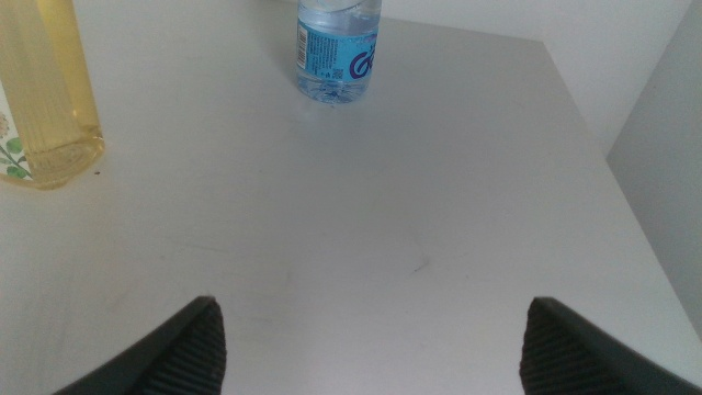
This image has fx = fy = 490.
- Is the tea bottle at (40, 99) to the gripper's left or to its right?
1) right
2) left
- 2
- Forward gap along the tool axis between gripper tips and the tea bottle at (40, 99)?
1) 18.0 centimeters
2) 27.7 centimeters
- 1
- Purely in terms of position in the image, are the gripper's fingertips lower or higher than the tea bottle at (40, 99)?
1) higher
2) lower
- 2
